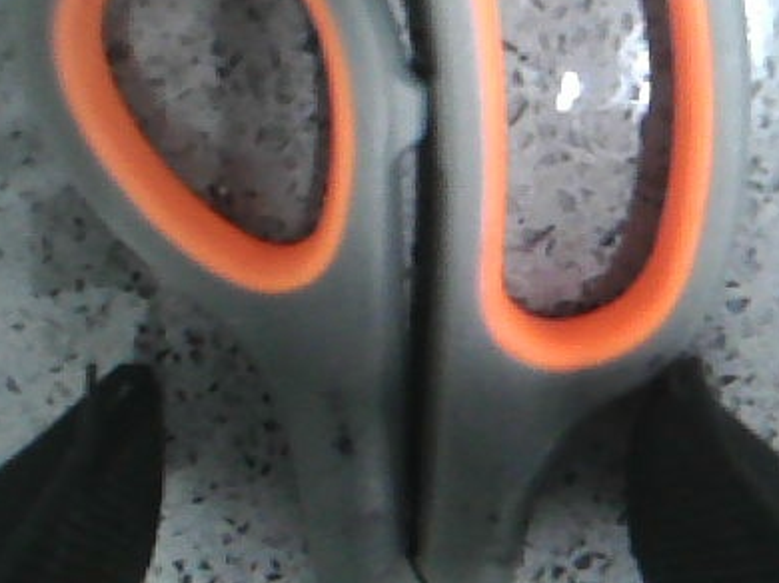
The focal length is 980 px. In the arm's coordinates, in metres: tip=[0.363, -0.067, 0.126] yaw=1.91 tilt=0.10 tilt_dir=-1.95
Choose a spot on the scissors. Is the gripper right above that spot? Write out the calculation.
Scissors: pixel (426, 418)
Going straight down, the gripper lands at: (404, 430)
Gap right in the image ≈ 0.002 m
Gap up in the image ≈ 0.000 m
Image right, in the arm's axes = (cos(yaw), sin(yaw)) = (cos(1.91), sin(1.91)) = (-0.333, 0.943)
Image up, in the arm's axes = (-sin(yaw), cos(yaw)) = (-0.943, -0.333)
Move = gap right × image right + gap up × image up = 0.002 × (-0.333, 0.943) + 0.000 × (-0.943, -0.333) = (-0.001, 0.002) m
Target = tip + move = (0.363, -0.067) + (-0.001, 0.002) = (0.362, -0.065) m
Length of the move = √((-0.001)² + 0.002²) = 0.002 m
Lined up (within 0.02 m)? 0.002 < 0.02, so yes
